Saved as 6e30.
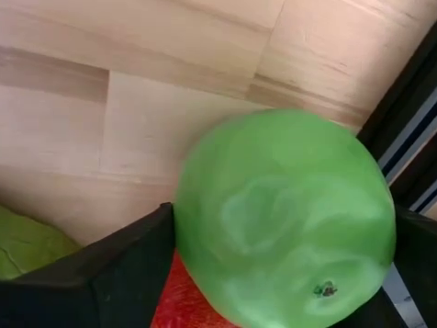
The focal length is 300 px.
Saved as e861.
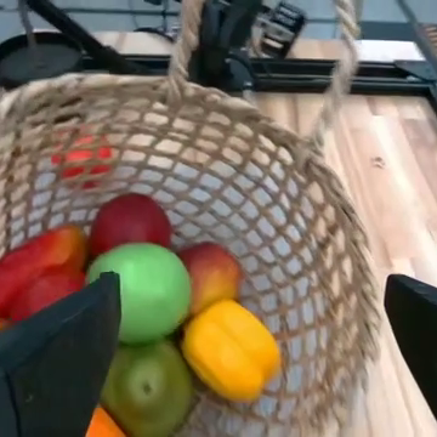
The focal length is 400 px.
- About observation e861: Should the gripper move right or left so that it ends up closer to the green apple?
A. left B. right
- A. left
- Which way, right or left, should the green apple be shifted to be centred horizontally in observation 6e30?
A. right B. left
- B. left
